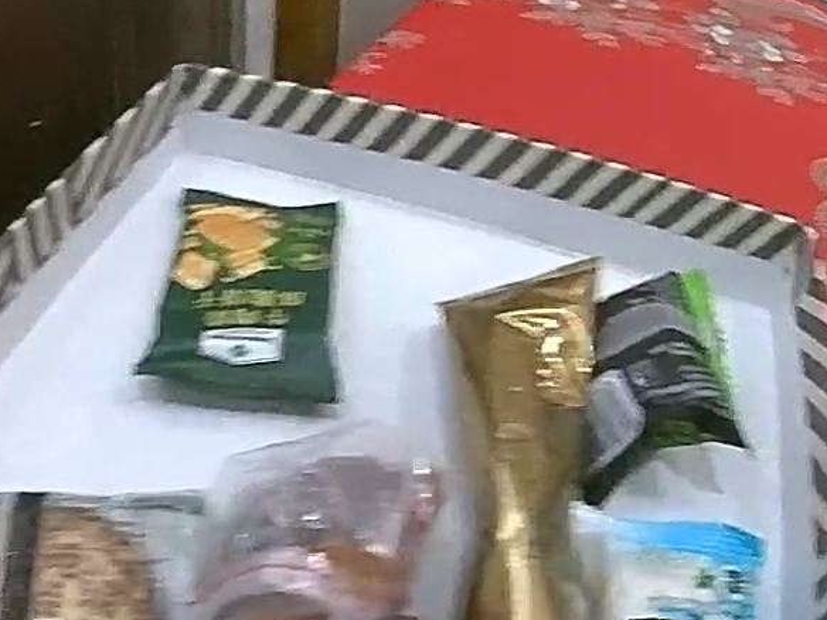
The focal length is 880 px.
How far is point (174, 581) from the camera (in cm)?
18.5
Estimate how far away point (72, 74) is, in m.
0.53
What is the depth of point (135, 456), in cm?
21.6
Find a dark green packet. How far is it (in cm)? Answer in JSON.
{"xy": [241, 334], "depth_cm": 23.2}
